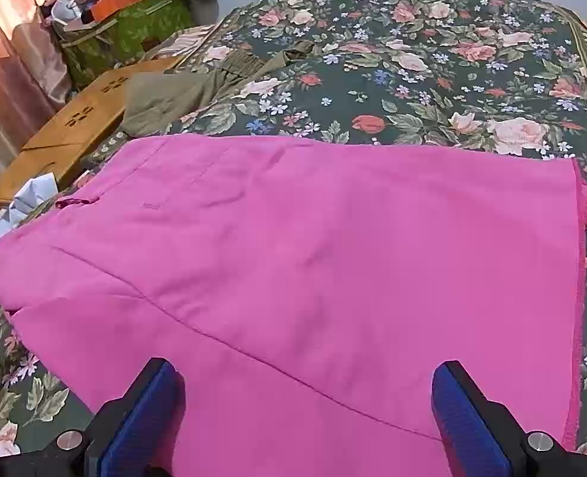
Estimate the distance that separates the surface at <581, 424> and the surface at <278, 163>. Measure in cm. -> 22 cm.
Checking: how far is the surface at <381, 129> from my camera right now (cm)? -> 30 cm.
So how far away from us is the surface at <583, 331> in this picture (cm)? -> 13 cm.
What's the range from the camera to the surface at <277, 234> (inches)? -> 7 in.
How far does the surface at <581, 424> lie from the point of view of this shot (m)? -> 0.10 m.
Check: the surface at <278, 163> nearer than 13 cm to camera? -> No.
